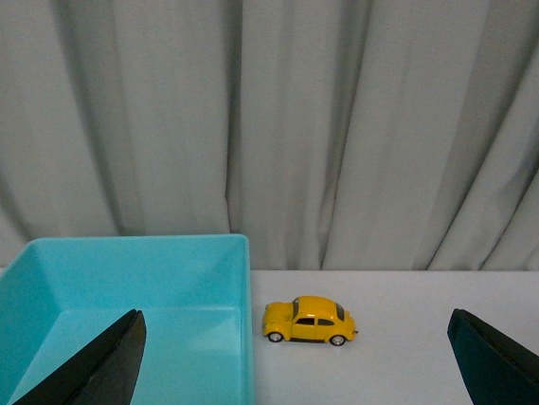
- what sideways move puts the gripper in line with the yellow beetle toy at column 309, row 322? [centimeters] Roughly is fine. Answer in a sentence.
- Laterally, the yellow beetle toy at column 309, row 322 lies away from the gripper tips by 5 centimeters to the right.
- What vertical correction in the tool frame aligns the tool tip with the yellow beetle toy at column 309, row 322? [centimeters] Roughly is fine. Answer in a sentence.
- The TCP, moving up or down in the gripper frame to center on the yellow beetle toy at column 309, row 322, needs to go 22 centimeters down.
